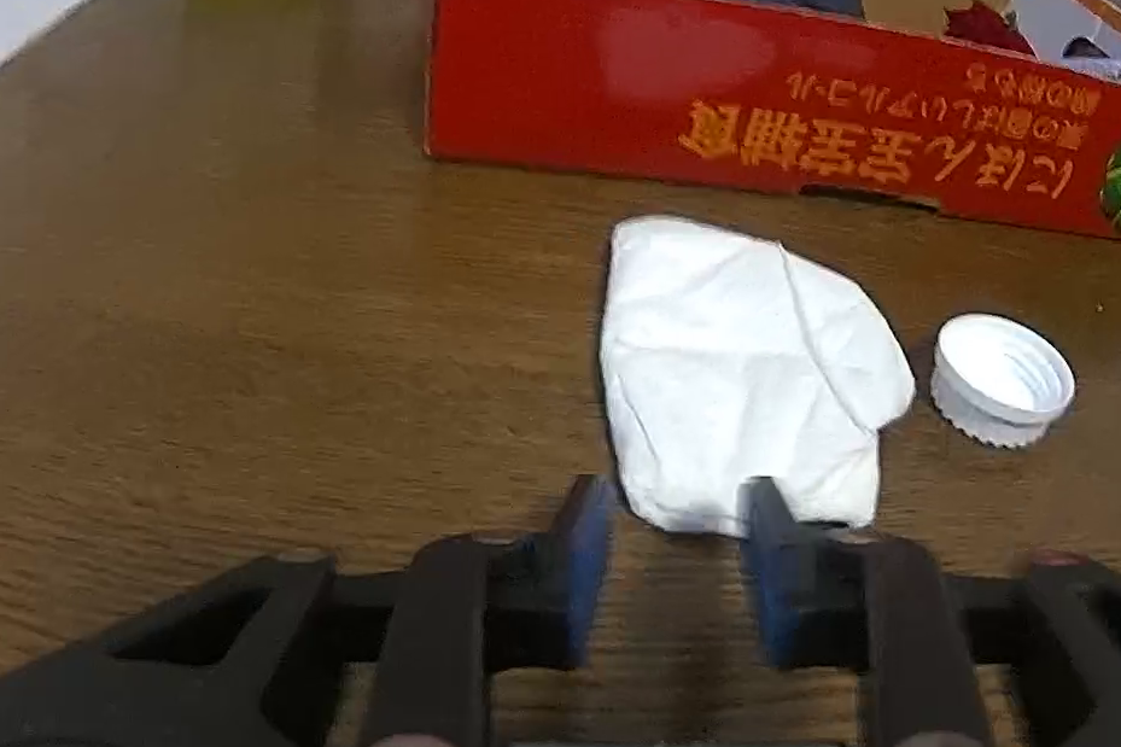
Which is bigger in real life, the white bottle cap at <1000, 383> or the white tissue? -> The white tissue
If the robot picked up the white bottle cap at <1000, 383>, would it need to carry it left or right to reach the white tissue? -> Left
